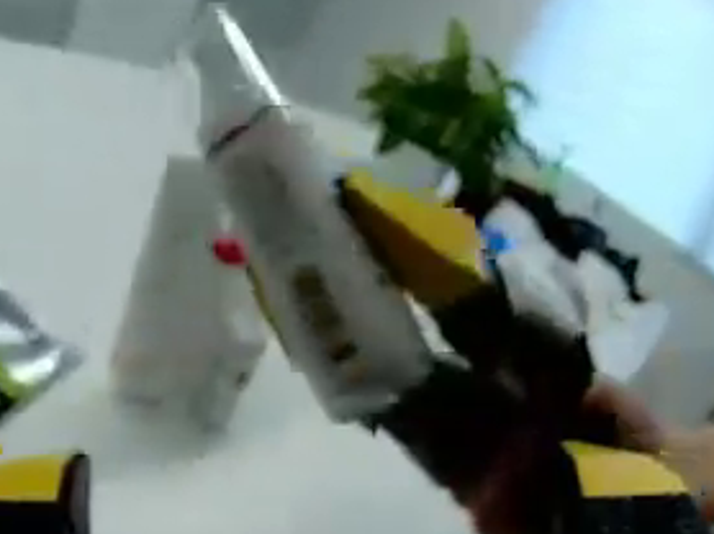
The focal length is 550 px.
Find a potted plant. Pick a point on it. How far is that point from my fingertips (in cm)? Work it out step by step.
Where the fingertips would meet: at (291, 434), depth ≈ 12.4 cm
Potted plant: at (450, 103), depth ≈ 103.5 cm
Forward = object depth - fingertip depth = 103.5 - 12.4 = 91.1 cm
Right of the fingertips ≈ 29.6 cm
Down from the fingertips ≈ -28.8 cm
Total distance = sqrt(forward^2 + right^2 + down^2) = sqrt(91.1^2 + 29.6^2 + (-28.8)^2) = 100.0 cm
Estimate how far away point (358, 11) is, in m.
2.86
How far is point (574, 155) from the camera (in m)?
2.15
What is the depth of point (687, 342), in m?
1.79
